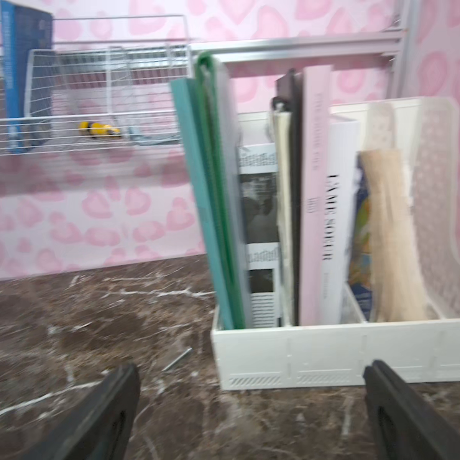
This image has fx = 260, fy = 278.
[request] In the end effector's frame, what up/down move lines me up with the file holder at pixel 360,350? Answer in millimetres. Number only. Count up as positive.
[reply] -146
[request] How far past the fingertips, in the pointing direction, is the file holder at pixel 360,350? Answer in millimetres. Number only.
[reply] 136
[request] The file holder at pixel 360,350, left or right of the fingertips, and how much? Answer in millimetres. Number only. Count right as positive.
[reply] 122
